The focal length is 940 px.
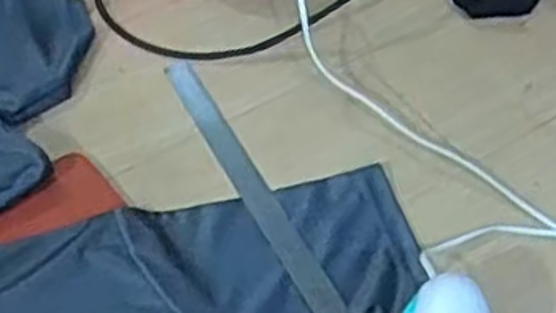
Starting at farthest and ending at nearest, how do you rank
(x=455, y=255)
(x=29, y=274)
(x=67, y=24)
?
(x=67, y=24)
(x=455, y=255)
(x=29, y=274)

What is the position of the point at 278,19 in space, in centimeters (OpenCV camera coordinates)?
(0.1, -13.4, 92.1)

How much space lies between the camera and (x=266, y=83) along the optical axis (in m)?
0.850

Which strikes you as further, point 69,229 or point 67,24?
point 67,24

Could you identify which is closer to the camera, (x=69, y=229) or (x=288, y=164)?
(x=69, y=229)

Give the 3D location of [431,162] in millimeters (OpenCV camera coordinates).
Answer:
(129, 5, 801)

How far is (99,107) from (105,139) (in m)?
0.034

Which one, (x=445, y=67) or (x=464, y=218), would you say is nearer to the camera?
(x=464, y=218)

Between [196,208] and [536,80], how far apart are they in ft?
1.169

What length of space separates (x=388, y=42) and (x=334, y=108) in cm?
11.2

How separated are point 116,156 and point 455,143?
300 mm

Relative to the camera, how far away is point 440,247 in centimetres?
76.6

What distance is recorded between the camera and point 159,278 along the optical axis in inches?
27.35

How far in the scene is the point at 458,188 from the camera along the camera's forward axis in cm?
78.9

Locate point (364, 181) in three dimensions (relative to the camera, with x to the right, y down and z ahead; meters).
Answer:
(0.072, 0.021, 0.790)

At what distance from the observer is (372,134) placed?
0.818 meters

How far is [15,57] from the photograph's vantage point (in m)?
0.813

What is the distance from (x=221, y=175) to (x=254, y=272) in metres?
0.096

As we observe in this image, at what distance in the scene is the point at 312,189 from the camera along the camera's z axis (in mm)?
780

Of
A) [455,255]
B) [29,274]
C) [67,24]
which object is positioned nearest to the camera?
[29,274]

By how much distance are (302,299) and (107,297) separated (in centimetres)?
14.7

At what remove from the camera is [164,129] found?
2.613 feet

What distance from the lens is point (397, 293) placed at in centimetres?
71.9
